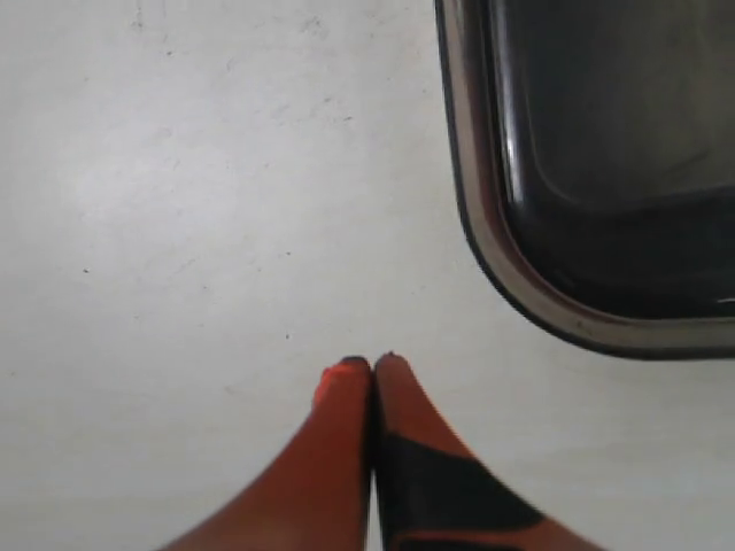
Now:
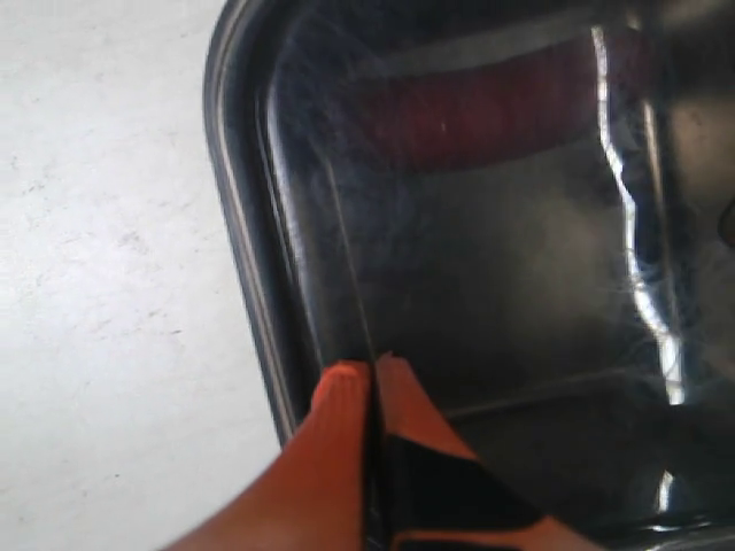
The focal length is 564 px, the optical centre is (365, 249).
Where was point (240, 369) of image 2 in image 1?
[404, 158]
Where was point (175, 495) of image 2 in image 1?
[337, 277]
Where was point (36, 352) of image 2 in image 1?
[223, 135]
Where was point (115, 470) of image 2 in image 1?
[286, 249]
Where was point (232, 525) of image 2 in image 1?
on the gripper
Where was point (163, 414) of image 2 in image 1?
[331, 200]
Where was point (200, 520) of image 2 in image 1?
[358, 302]
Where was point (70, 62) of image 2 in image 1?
out of view
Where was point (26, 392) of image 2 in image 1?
[214, 172]
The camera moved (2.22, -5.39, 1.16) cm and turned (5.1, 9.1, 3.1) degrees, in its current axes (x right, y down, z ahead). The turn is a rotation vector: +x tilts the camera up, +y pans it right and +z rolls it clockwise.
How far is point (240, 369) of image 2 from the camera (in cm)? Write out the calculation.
Match in image 1: (404, 158)
Lens distortion: small
Without the rotation = (404, 158) rotated by (-5.1, -9.1, -3.1) degrees = (311, 209)
Shift in y = 209 - 369 = -160 px
Pixels from centre = 209 - 249 = -40 px
Depth = (focal length · move down - pixels from centre · move ahead) / shift = (564 · (-5.39) - (-40) · 1.16) / (-160) = (-3039.96 - (-46.4)) / (-160) = -2993.56 / (-160) = 18.7 cm
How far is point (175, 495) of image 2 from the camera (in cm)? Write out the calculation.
Match in image 1: (337, 277)
Lens distortion: small
Without the rotation = (337, 277) rotated by (-5.1, -9.1, -3.1) degrees = (248, 333)
Shift in y = 333 - 495 = -162 px
Pixels from centre = 333 - 249 = 84 px
Depth = (focal length · move down - pixels from centre · move ahead) / shift = (564 · (-5.39) - 84 · 1.16) / (-162) = (-3039.96 - 97.44) / (-162) = -3137.4 / (-162) = 19.4 cm
